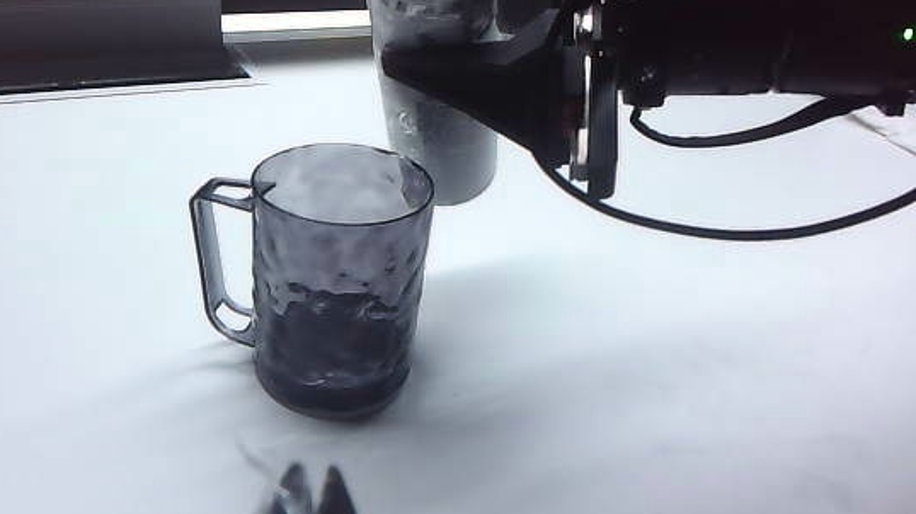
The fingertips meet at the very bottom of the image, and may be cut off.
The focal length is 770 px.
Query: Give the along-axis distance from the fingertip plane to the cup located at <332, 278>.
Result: 18.1 cm
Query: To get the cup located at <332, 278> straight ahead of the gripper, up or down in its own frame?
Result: down
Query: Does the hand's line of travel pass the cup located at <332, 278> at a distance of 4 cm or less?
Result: no
